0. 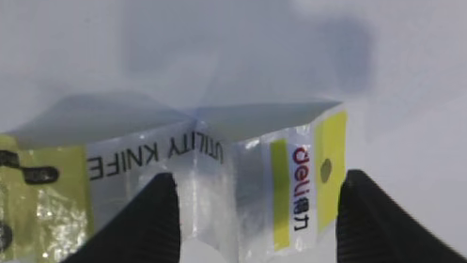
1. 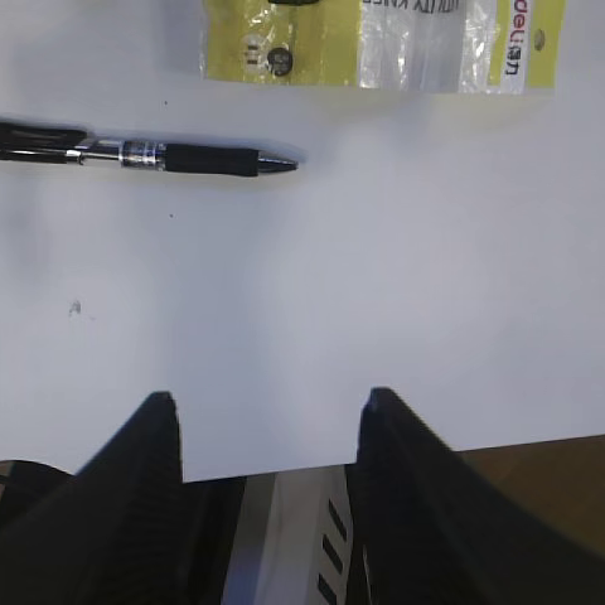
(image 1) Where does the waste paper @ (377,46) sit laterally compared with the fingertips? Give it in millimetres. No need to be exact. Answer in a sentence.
Taken left-right from the claw, the waste paper @ (377,46) is located 45 millimetres to the right.
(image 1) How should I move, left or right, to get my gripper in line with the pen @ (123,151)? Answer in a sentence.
With respect to the fingers, the pen @ (123,151) is located on the left.
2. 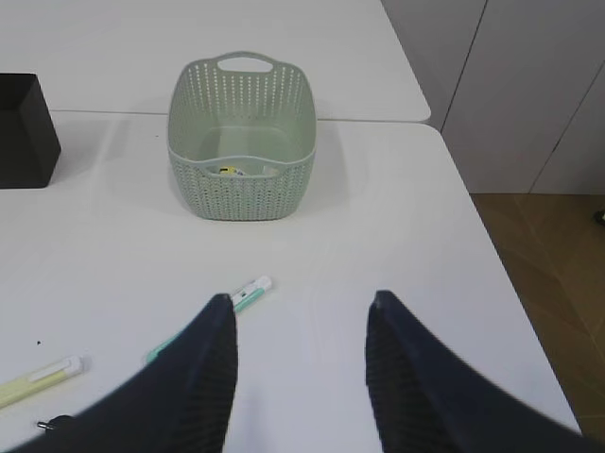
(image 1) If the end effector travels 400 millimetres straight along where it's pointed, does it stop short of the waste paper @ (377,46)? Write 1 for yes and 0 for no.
0
